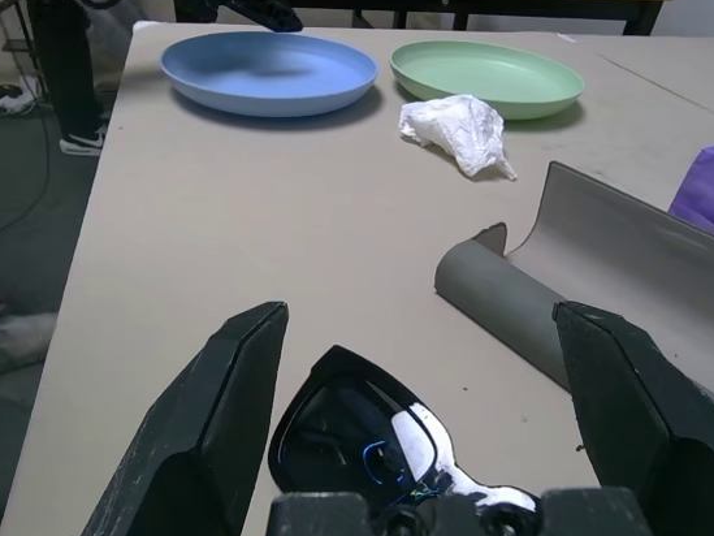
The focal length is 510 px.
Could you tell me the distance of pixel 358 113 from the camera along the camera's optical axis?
447 mm

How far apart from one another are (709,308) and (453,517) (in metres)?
0.242

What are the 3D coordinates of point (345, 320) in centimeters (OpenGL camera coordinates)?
(-0.5, -2.5, -23.9)

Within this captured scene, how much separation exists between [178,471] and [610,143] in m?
0.469

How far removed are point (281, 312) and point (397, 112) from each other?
0.373 meters

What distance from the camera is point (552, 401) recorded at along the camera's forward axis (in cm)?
21.2

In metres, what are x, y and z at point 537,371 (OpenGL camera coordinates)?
(0.080, -0.046, -0.225)

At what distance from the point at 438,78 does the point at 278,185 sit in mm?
270

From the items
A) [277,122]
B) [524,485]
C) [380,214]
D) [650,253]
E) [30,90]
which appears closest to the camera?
[524,485]

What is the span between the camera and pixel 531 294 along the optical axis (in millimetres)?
229

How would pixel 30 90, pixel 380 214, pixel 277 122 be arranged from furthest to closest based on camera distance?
pixel 30 90 > pixel 277 122 > pixel 380 214

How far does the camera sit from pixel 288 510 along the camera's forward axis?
0.061 metres

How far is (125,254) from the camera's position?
0.862 feet

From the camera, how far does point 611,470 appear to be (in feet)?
0.303

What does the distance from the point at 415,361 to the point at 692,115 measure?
0.496 m

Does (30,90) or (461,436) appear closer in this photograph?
(461,436)

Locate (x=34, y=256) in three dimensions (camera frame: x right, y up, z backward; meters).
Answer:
(-0.958, 0.033, -1.541)

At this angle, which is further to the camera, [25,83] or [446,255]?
[25,83]

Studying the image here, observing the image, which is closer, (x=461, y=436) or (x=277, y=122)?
(x=461, y=436)

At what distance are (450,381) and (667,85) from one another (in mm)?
592

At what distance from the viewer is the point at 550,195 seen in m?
0.283

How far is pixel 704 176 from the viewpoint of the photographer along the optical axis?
0.288 metres

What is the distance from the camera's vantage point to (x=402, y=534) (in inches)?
2.34
